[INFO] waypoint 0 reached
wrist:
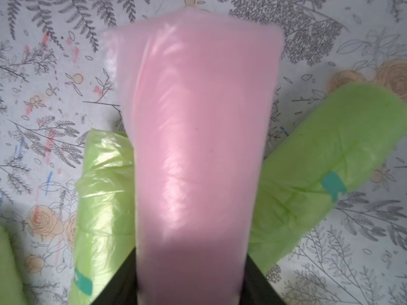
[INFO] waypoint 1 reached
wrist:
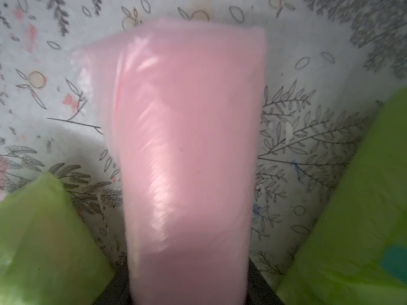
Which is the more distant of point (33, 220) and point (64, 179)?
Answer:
Point (64, 179).
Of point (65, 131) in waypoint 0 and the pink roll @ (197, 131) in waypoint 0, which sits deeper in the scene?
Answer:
Point (65, 131) in waypoint 0.
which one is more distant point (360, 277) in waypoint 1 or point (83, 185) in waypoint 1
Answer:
Point (83, 185) in waypoint 1.
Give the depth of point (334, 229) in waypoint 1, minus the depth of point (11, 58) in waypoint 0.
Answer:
-47 millimetres.
